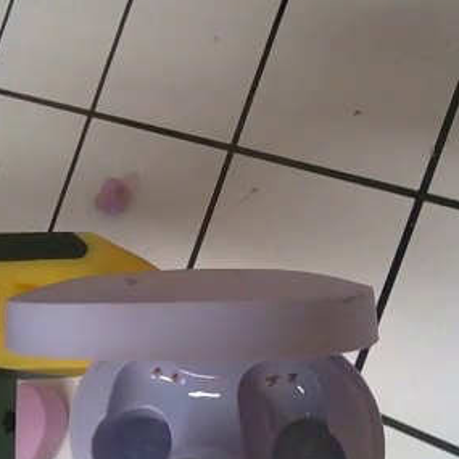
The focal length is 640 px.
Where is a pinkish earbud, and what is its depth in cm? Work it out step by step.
Pixel: (118, 190)
Opposite edges: (105, 212), (129, 172)
Span in pixels = sqrt((129 - 105)^2 + (212 - 172)^2) = 47 px
Physical span: about 2.7 cm
Distance = focal length * physical span / span in pixels = 640 * 2.7 / 47 = 36.8 cm
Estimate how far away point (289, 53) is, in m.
0.33
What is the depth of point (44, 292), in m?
0.10
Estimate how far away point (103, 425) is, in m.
0.12
